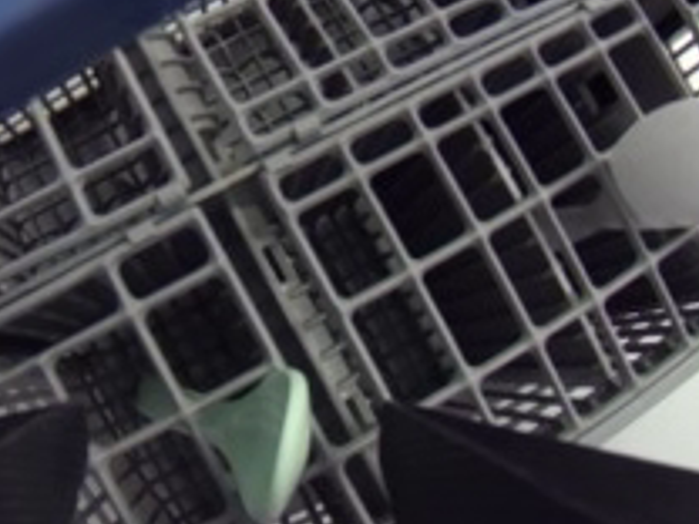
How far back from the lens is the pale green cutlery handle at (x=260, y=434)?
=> Approximately 110 mm
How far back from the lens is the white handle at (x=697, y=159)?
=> Approximately 123 mm
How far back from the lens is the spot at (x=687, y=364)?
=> Approximately 138 mm
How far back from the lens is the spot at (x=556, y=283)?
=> Approximately 142 mm
